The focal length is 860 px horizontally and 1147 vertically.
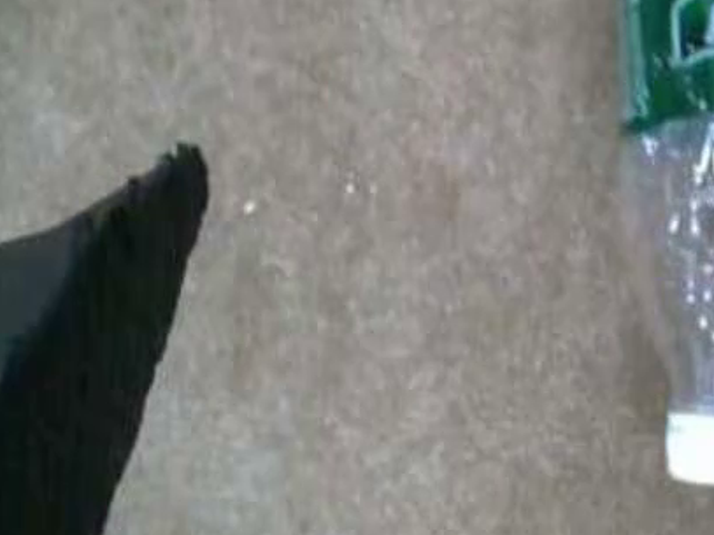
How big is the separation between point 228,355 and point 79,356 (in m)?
0.294

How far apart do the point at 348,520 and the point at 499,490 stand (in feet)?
0.210

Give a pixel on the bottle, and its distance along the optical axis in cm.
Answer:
(702, 160), 29.2 cm

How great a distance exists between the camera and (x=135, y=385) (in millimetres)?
110

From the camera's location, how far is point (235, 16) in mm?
399

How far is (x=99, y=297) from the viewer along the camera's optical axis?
10.1 centimetres

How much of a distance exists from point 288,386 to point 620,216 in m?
0.151

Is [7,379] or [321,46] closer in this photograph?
[7,379]

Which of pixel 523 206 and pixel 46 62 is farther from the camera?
pixel 46 62

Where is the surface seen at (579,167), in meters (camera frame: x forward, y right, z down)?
(0.355, 0.095, -0.032)

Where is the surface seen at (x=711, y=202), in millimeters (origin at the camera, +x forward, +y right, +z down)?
(293, 127, -17)

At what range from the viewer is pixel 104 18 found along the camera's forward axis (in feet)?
1.358

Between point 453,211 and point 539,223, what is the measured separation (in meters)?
0.037

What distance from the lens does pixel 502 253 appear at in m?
0.361

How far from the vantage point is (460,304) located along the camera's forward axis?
36.4 cm

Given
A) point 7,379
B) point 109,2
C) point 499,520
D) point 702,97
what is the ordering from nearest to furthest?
point 7,379 → point 702,97 → point 499,520 → point 109,2

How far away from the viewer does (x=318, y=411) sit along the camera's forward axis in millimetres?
377

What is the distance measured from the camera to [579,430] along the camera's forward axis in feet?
1.143
